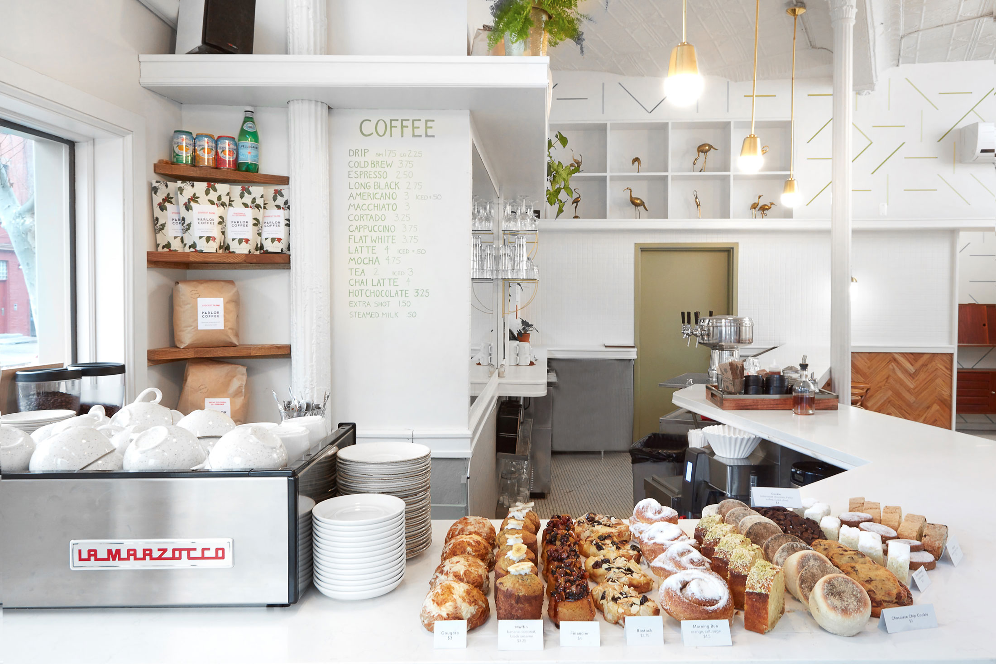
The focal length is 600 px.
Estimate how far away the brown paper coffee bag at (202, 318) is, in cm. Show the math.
Edges: (206, 280), (206, 347)
Actual span ≈ 28.6 cm
Span in the image = 347 - 280 = 67 px
Depth = focal length · actual span / span in the image = 600 · 28.6 / 67 = 256.1 cm
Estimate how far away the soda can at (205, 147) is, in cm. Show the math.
Edges: (205, 133), (204, 166)
Actual span ≈ 14.4 cm
Span in the image = √((205 - 204)² + (166 - 133)²) = 33 px
Depth = focal length · actual span / span in the image = 600 · 14.4 / 33 = 261.8 cm
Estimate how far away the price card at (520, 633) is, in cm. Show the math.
Edges: (498, 634), (543, 634)
Actual span ≈ 7.0 cm
Span in the image = 543 - 498 = 45 px
Depth = focal length · actual span / span in the image = 600 · 7.0 / 45 = 93.3 cm
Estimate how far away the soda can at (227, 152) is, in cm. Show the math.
Edges: (227, 135), (226, 168)
Actual span ≈ 14.1 cm
Span in the image = √((227 - 226)² + (168 - 135)²) = 33 px
Depth = focal length · actual span / span in the image = 600 · 14.1 / 33 = 256.4 cm
